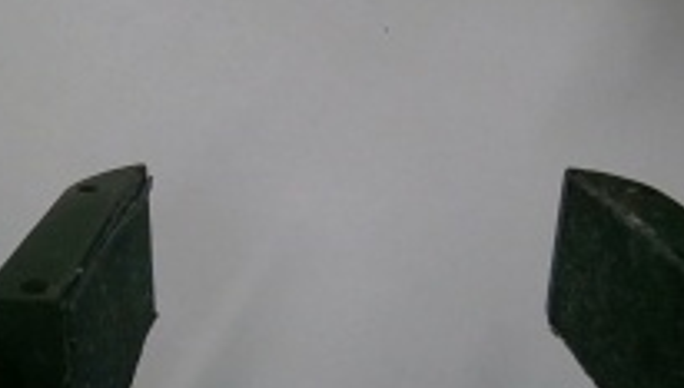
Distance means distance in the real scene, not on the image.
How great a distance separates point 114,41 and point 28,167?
0.048 meters

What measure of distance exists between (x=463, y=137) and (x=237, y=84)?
0.232 feet

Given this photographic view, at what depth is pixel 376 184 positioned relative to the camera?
208 millimetres

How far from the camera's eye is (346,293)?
189 mm

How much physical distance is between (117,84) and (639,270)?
153 mm

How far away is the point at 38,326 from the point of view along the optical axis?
0.223ft

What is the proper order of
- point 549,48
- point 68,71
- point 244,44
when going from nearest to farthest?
point 68,71
point 244,44
point 549,48

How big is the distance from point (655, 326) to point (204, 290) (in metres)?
0.118

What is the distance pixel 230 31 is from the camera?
0.219 m

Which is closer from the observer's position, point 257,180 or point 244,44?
point 257,180

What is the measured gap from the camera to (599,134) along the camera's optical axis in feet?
0.794

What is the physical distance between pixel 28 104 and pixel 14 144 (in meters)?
0.013

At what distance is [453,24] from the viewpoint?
24.7 cm

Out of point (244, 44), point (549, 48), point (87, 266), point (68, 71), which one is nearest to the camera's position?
point (87, 266)

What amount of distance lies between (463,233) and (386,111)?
44 mm

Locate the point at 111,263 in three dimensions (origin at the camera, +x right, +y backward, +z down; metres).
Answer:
(-0.027, -0.083, 0.008)

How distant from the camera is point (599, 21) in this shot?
0.879 feet

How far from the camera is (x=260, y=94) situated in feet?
0.692

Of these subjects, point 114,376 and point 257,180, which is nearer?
point 114,376

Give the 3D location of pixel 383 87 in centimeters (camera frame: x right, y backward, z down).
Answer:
(1.2, -22.5, -3.3)

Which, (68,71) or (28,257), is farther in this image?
(68,71)

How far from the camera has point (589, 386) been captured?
7.81 inches

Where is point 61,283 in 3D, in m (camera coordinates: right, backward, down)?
(-0.028, -0.070, 0.009)
